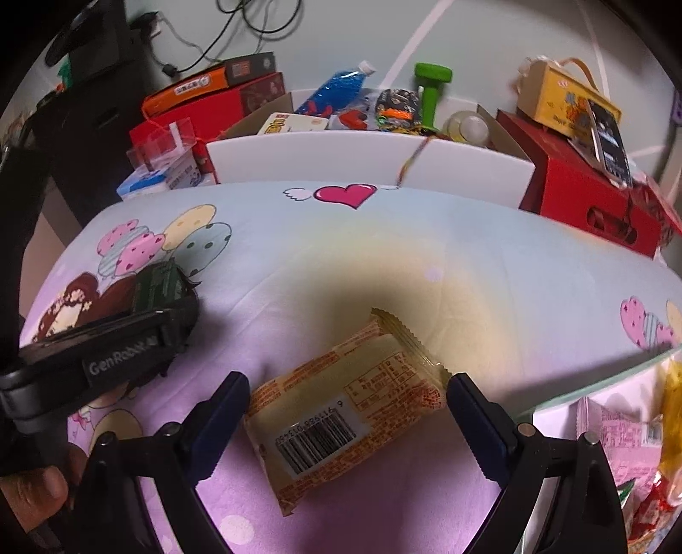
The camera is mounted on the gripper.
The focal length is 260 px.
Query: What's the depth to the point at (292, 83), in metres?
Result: 0.429 m
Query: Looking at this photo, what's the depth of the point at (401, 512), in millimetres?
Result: 94 mm
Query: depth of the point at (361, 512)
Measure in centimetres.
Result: 9.6 cm
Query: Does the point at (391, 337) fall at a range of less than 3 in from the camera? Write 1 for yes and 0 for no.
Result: 0
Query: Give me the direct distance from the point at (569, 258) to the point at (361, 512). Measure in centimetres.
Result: 26.8 cm
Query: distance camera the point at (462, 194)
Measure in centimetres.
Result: 26.4 cm
